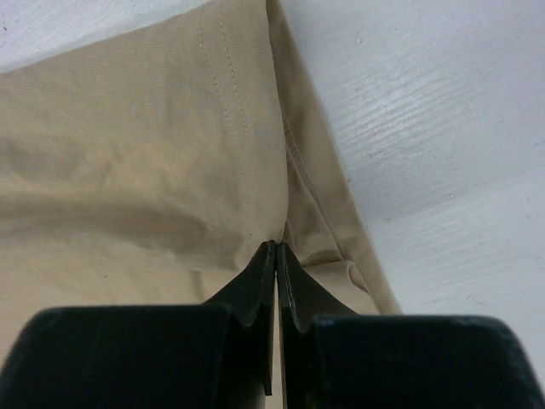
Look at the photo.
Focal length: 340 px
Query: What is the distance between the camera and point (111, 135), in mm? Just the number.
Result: 146
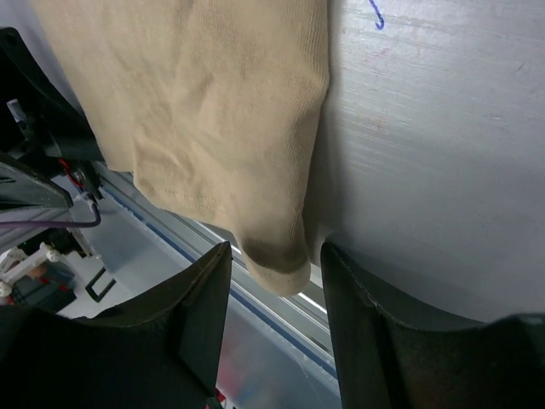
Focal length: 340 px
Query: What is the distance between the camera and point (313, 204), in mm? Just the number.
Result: 141
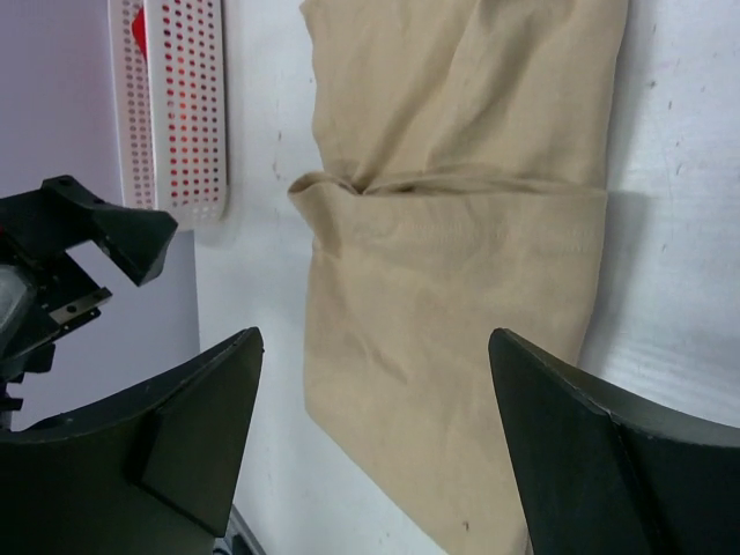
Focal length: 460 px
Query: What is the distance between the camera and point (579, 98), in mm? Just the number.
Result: 193
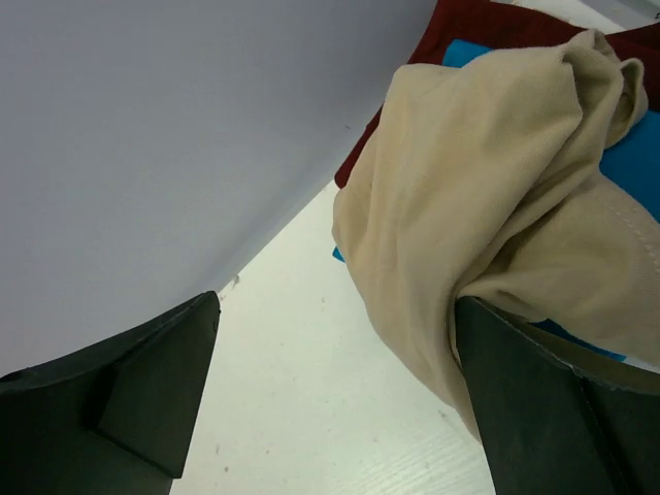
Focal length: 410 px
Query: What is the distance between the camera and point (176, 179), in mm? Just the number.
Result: 415
